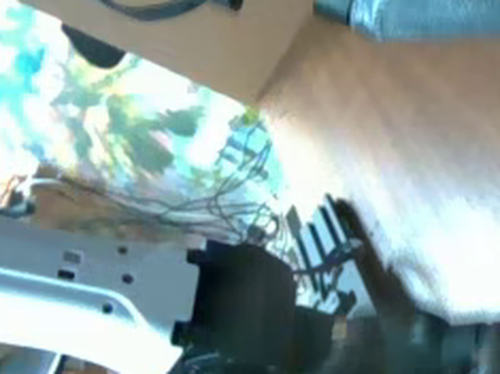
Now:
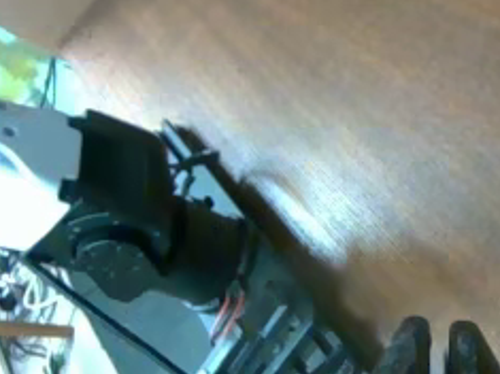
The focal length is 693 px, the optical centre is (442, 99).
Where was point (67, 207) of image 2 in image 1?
[180, 349]
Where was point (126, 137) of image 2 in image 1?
[246, 264]
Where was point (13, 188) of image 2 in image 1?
[130, 333]
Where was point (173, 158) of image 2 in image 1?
[332, 237]
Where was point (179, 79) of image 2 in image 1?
[344, 148]
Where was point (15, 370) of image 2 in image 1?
hidden
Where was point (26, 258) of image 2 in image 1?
out of view
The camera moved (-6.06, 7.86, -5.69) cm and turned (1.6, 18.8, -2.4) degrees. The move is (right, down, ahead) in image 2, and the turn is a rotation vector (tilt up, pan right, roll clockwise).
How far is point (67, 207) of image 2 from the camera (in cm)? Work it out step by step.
Same point in image 1: (180, 349)
Lens distortion: small
Corrected for the turn = (180, 349) rotated by (-1.6, -18.8, 2.4) degrees = (-150, 409)
Parallax in x = -150 - 67 = -217 px
Pixels from centre = -150 - 442 = -592 px
Depth = (focal length · move right - pixels from centre · move ahead) / parallax = (693 · (-6.06) - (-592) · (-5.69)) / (-217) = (-4199.58 - 3368.48) / (-217) = -7568.06 / (-217) = 34.9 cm
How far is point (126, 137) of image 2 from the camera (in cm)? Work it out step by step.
Same point in image 1: (246, 264)
Lens distortion: small
Corrected for the turn = (246, 264) rotated by (-1.6, -18.8, 2.4) degrees = (-48, 300)
Parallax in x = -48 - 126 = -174 px
Pixels from centre = -48 - 442 = -490 px
Depth = (focal length · move right - pixels from centre · move ahead) / parallax = (693 · (-6.06) - (-490) · (-5.69)) / (-174) = (-4199.58 - 2788.1) / (-174) = -6987.68 / (-174) = 40.2 cm
